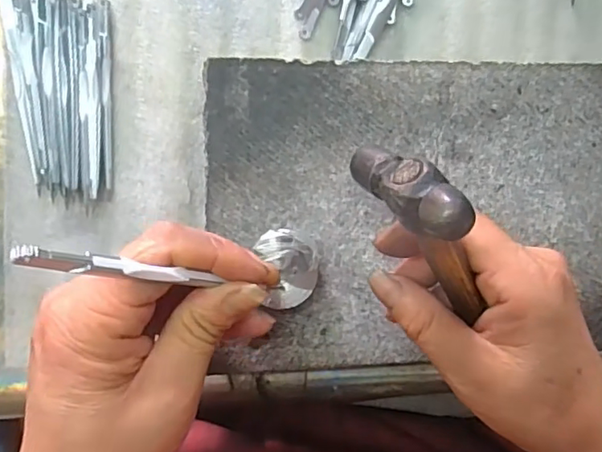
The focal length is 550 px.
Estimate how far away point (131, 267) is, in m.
0.193
